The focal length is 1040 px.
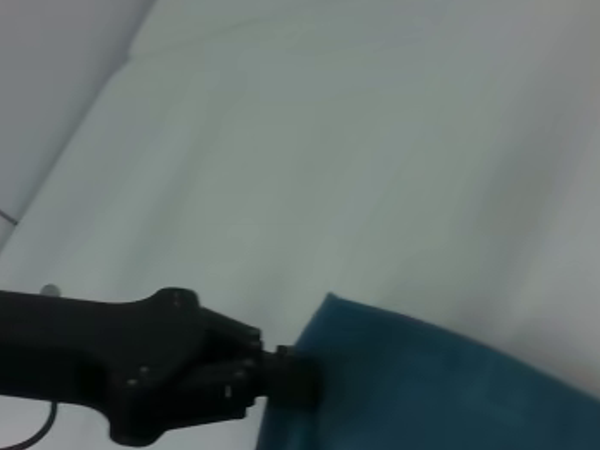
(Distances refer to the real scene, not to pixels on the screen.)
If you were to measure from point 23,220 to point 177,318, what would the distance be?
51.9 centimetres

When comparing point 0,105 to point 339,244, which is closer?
point 339,244

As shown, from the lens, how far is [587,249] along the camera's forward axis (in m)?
0.397

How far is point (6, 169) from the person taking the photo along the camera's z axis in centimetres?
93.0

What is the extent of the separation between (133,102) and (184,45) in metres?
0.065

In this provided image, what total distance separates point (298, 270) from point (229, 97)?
0.223 metres

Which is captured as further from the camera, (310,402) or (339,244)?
(339,244)

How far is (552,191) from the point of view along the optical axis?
0.428m

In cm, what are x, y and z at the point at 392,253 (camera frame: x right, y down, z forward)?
(4.2, 1.3, 48.0)

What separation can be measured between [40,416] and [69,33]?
0.436 metres

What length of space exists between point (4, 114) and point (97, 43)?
116 millimetres

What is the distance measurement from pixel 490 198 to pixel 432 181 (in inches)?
1.69

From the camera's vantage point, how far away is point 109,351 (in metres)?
0.403

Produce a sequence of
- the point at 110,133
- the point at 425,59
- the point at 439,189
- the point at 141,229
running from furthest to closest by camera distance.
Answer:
the point at 110,133, the point at 141,229, the point at 425,59, the point at 439,189

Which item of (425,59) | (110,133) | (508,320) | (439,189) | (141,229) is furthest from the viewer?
(110,133)

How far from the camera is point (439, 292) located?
44.1 centimetres

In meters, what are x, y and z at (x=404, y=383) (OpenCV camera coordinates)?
(0.041, 0.063, 0.419)

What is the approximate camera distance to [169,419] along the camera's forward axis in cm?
40.4

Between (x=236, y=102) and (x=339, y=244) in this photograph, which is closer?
(x=339, y=244)

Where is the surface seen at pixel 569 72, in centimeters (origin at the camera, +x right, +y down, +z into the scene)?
(11.6, -6.6, 46.4)

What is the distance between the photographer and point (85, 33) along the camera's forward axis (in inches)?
38.23

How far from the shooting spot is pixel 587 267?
1.288ft

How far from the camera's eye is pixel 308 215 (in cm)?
55.1
